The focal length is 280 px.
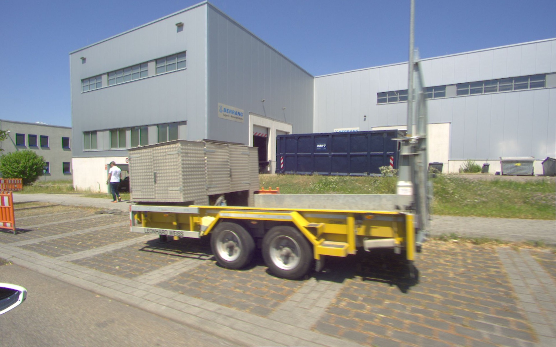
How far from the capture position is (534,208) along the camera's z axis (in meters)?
7.85

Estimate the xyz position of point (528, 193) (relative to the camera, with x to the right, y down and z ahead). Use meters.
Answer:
(7.94, 0.45, 9.02)

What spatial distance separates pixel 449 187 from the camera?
9690mm

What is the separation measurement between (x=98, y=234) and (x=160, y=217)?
10.6 ft

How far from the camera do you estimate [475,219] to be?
23.5 ft

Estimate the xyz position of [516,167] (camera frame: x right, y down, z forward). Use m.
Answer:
(18.75, -0.85, 22.37)

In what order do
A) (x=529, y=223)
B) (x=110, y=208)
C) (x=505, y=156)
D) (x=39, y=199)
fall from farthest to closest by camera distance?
(x=505, y=156) → (x=39, y=199) → (x=110, y=208) → (x=529, y=223)

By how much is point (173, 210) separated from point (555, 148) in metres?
31.9

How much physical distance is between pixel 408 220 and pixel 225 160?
3774 mm

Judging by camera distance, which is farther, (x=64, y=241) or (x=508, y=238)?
(x=64, y=241)

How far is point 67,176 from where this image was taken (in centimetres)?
4085

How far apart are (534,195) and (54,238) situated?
13.5 meters

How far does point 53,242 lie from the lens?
663 centimetres

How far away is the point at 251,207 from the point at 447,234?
416 cm

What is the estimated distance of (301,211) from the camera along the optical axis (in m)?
6.10

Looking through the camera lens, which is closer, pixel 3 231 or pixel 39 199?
pixel 3 231

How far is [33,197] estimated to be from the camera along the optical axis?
17748mm

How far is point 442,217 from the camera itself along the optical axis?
7.45 metres

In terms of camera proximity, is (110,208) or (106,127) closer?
(110,208)

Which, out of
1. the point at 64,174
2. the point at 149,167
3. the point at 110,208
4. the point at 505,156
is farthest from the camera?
the point at 64,174

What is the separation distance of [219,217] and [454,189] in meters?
8.79

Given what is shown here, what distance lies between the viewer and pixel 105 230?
25.4ft

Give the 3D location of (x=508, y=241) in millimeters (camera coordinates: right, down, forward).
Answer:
(4192, 1105, 5166)
